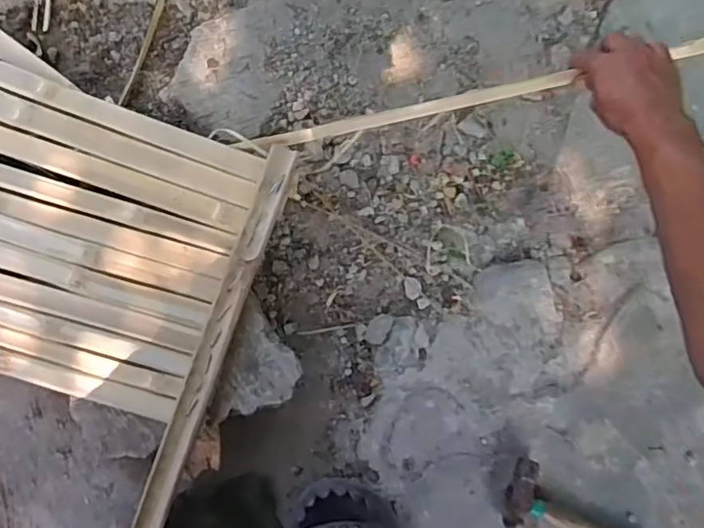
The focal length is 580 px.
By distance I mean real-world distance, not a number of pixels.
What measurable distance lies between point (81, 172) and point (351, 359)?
408mm

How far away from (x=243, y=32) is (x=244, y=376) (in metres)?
0.453

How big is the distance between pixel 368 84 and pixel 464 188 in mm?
192

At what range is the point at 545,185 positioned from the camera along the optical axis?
83.6 cm

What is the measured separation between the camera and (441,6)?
0.841 m

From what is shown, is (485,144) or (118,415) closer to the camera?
(118,415)

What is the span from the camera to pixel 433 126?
2.670 ft

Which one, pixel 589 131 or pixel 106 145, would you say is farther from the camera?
pixel 589 131

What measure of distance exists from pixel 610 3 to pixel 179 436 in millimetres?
843

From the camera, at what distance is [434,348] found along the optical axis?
779mm

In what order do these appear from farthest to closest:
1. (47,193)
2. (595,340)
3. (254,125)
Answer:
(595,340)
(254,125)
(47,193)

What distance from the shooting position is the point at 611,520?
31.56 inches

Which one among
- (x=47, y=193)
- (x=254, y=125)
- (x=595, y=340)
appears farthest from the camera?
(x=595, y=340)

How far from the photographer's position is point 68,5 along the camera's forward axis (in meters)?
0.692

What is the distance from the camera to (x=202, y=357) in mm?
641

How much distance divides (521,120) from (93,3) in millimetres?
612

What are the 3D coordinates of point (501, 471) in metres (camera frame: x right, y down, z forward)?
(0.169, 0.248, 0.772)

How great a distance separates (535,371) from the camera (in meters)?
0.797

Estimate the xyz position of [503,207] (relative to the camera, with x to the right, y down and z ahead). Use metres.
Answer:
(0.193, -0.079, 0.825)

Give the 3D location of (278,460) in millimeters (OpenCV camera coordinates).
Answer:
(-98, 245, 742)

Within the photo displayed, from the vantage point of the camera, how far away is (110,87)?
0.707 meters

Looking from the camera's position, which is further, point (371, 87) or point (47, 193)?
point (371, 87)

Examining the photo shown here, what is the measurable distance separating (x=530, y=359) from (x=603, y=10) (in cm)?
51.9
